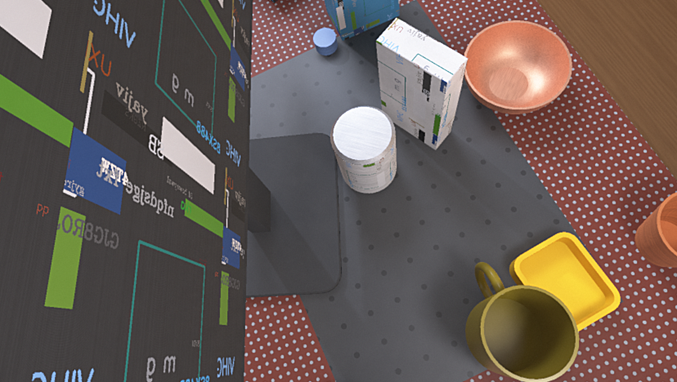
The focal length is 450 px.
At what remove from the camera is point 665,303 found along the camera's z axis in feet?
1.682

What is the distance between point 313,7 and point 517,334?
550 mm

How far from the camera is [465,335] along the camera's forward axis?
20.81 inches

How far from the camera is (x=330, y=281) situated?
1.838 ft

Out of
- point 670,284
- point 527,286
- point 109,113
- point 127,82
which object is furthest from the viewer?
point 670,284

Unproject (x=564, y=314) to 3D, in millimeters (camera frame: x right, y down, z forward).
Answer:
(216, 118, 431)

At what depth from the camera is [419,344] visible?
53.3 cm

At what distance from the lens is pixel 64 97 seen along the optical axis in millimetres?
213

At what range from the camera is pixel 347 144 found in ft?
1.662

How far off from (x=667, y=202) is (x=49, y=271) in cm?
55.4

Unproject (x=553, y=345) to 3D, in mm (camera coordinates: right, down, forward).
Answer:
(224, 161, 470)

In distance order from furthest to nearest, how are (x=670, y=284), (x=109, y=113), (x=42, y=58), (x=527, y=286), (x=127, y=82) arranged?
(x=670, y=284), (x=527, y=286), (x=127, y=82), (x=109, y=113), (x=42, y=58)

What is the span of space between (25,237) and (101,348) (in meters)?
0.073

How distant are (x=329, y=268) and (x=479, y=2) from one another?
1.482 feet

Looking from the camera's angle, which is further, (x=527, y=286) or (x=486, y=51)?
(x=486, y=51)

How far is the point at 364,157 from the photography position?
1.636 ft

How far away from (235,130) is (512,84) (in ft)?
1.273

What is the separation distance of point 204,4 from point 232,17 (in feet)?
0.255

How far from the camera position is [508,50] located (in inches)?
24.61

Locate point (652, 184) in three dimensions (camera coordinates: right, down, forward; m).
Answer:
(0.387, -0.009, 0.556)

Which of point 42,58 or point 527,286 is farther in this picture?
point 527,286

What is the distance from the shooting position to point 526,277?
1.764 feet
